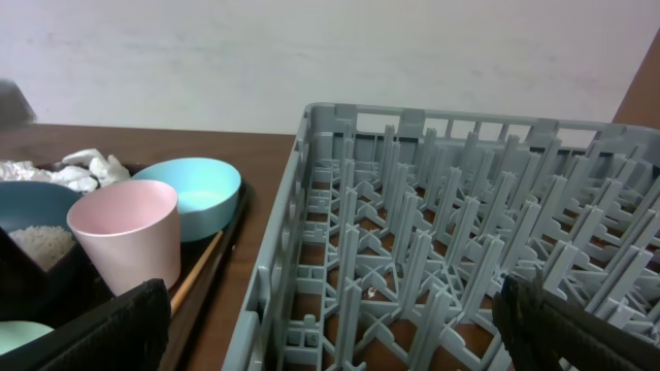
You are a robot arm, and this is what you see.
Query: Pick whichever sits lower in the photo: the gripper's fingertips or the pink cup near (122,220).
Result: The gripper's fingertips.
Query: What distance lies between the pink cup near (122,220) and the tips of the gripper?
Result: ~10.3 inches.
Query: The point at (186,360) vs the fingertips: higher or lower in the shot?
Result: Lower.
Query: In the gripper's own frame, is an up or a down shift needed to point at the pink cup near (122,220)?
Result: Down.
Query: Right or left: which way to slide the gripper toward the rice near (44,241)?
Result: Left.
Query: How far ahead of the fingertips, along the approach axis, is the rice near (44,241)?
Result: ~7.9 inches.
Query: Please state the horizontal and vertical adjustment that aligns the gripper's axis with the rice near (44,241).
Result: 11.0 inches left, then 4.6 inches down.
